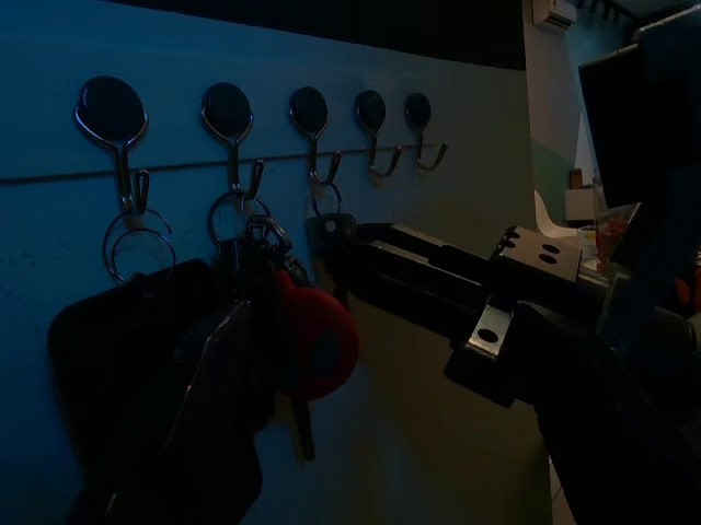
pixel (264,102) distance from viewpoint (mm): 178
distance pixel (264,102) to pixel (47,148) (mm): 82
distance from pixel (362,36) to pixel (519,131) (mm): 192
range to pixel (37,323) (mm): 123
Euclidean distance pixel (37,323) to pixel (88,182) (mm): 43
pixel (85,235) depth (mm): 131
which nearer pixel (519,131) vs pixel (88,182): pixel (88,182)
pixel (362,36) depth estimate (mm): 227
